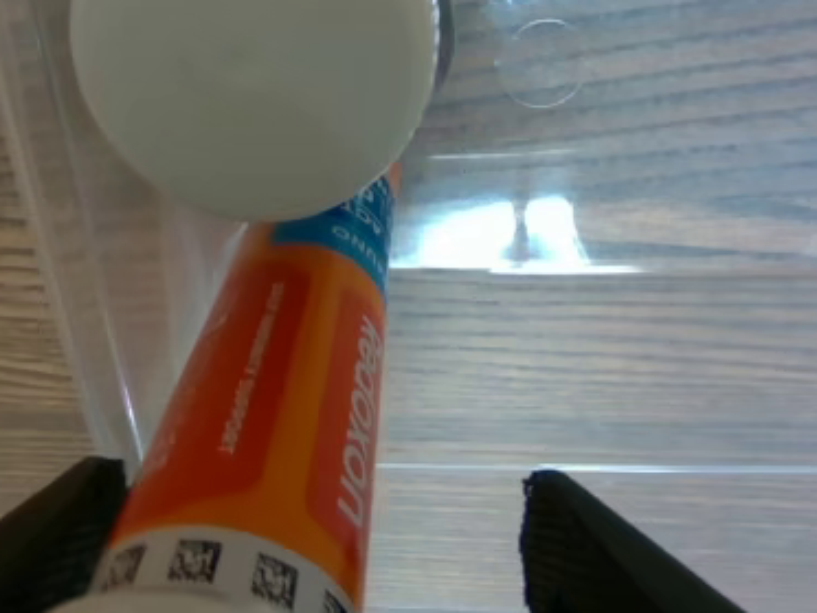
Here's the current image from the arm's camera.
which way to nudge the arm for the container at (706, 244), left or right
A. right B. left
A

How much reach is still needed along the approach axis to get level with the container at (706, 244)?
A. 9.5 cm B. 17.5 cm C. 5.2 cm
A

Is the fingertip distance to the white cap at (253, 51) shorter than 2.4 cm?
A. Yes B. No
B

